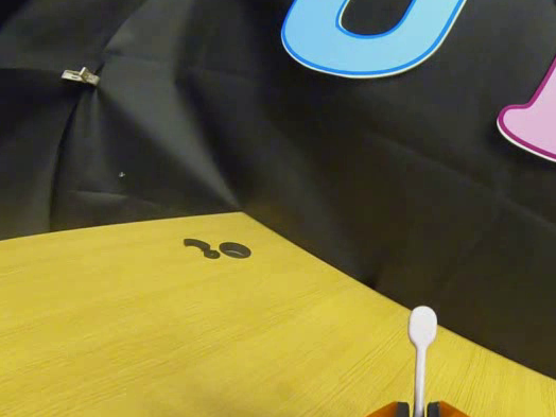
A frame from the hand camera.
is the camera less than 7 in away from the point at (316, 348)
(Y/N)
N
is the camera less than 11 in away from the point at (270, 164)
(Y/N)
N
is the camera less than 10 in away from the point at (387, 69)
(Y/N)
N
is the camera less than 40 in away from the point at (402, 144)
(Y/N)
Y
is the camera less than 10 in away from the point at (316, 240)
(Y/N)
N
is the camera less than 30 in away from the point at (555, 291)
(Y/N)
Y
